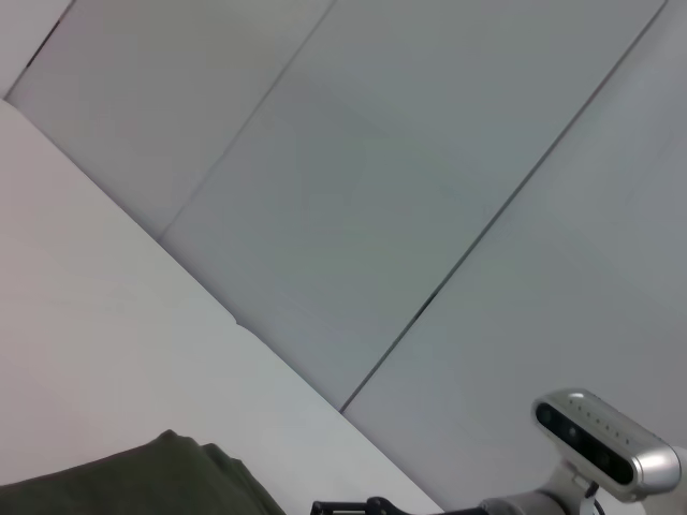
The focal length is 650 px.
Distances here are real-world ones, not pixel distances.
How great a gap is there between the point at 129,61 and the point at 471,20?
519 millimetres

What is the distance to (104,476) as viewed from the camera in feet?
1.276

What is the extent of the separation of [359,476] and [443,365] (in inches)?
7.60

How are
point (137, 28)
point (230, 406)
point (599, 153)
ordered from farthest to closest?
point (137, 28) → point (599, 153) → point (230, 406)

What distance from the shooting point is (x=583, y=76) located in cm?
81.2

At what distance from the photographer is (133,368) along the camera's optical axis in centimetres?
55.9

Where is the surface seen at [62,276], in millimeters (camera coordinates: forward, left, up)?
(625, 259, -14)

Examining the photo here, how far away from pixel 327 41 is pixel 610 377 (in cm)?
57.5

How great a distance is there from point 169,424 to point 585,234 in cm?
53.6

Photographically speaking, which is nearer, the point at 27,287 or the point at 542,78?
the point at 27,287

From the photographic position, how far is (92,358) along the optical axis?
0.523 m

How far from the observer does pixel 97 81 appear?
1.030m

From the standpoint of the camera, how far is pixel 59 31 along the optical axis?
1.060 m

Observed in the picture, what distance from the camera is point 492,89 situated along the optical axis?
845 mm

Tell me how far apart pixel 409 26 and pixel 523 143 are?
226 mm

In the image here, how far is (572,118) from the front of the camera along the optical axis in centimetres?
80.9

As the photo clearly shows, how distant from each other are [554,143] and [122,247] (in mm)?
554

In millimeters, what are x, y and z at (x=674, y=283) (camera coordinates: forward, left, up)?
(756, -387, -25)

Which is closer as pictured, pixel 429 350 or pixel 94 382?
pixel 94 382

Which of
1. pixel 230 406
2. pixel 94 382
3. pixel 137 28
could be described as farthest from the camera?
pixel 137 28

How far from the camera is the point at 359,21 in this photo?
35.90 inches

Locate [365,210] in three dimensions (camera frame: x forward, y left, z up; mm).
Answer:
(875, -39, 69)
